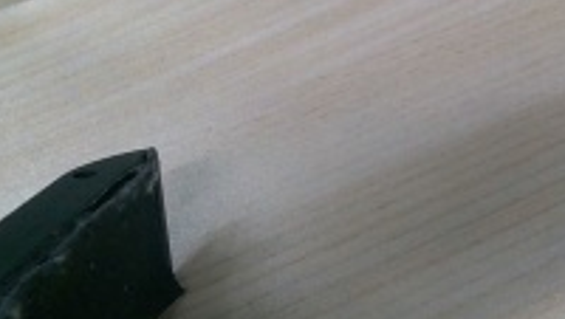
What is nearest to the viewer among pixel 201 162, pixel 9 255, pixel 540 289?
pixel 9 255

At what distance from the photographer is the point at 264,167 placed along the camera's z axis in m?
0.113

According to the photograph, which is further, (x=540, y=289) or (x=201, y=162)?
(x=201, y=162)

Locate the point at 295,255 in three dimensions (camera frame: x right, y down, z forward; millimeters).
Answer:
(3, 16, 105)

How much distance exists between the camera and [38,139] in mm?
124

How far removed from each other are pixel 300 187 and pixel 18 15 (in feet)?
0.233

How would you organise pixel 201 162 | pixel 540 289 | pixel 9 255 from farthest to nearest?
pixel 201 162
pixel 540 289
pixel 9 255

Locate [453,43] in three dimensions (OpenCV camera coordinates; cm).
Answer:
(3.3, -2.3, 11.6)

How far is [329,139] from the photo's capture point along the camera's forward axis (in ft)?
0.371

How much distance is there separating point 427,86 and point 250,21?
0.127 feet

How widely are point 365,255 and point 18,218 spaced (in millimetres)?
52

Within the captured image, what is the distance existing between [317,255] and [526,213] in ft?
0.120

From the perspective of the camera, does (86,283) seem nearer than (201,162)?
Yes

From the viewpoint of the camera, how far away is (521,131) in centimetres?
10.6

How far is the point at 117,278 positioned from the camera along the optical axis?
8.1cm

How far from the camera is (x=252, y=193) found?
4.39 inches

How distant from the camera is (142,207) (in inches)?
3.36

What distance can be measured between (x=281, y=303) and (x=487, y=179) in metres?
0.041

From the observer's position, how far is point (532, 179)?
0.336 feet

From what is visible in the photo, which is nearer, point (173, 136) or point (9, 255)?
point (9, 255)

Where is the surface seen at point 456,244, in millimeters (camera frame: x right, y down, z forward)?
(29, 14, 101)

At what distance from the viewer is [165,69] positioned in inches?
4.94
